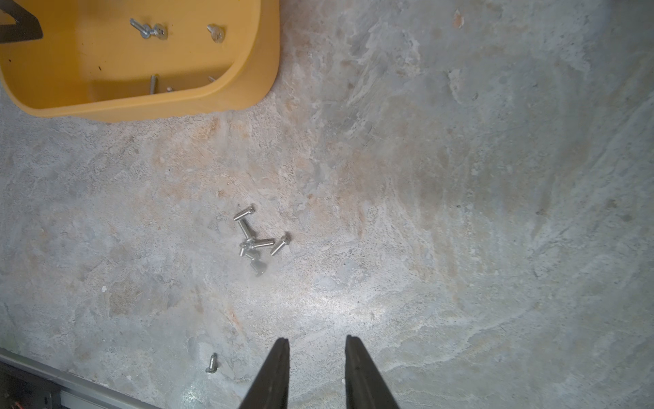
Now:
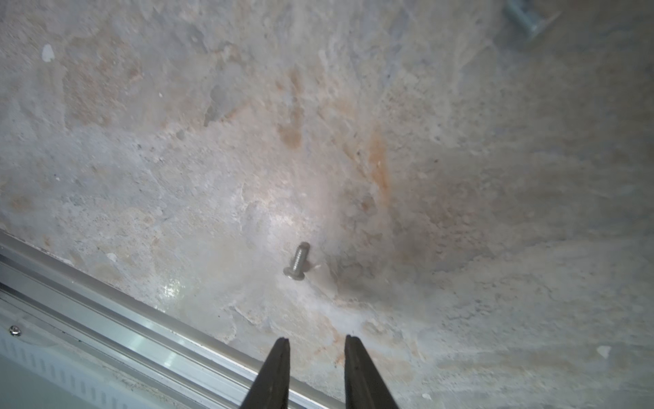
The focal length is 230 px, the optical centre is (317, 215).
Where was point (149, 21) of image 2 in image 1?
[143, 274]
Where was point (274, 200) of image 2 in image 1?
[199, 335]
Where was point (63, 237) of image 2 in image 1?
[104, 371]
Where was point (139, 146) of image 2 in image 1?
[141, 320]
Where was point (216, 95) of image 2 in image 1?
[170, 297]
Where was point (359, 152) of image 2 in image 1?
[225, 311]
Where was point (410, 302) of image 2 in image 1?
hidden
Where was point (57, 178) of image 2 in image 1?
[103, 340]
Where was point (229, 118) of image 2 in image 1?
[176, 305]
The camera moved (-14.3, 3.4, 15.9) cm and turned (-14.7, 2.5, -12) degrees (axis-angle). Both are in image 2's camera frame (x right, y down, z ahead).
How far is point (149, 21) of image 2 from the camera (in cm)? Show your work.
Same point in image 1: (143, 274)
Lens distortion: small, but non-square pixels can throw off triangulation
Estimated depth ≈ 10.7 cm
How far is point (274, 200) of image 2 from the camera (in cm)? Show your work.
Same point in image 1: (199, 335)
Lens distortion: small, but non-square pixels can throw off triangulation
Estimated depth ≈ 11.9 cm
